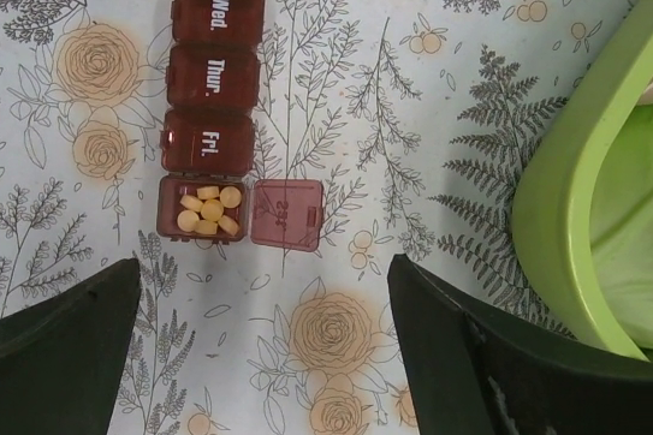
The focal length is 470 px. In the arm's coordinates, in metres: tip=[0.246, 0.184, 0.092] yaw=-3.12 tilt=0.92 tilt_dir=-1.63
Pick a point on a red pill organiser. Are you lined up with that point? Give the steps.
Red pill organiser: pixel (218, 6)
Where the gripper would land if lowered straight down: (250, 255)
Offset right in the image ≈ -0.016 m
Offset up in the image ≈ 0.110 m
Image right, in the arm's axes = (cos(yaw), sin(yaw)) = (cos(-3.12), sin(-3.12)) = (-1.000, -0.022)
Image up, in the arm's axes = (-sin(yaw), cos(yaw)) = (0.022, -1.000)
Move = offset right * image right + offset up * image up = -0.016 * (-1.000, -0.022) + 0.110 * (0.022, -1.000) = (0.018, -0.110) m
Target = tip + move = (0.246, 0.184) + (0.018, -0.110) = (0.264, 0.074) m
Distance to move = sqrt(0.018^2 + (-0.110)^2) = 0.111 m
Lined up (within 0.02 m)? 0.111 >= 0.02, so no
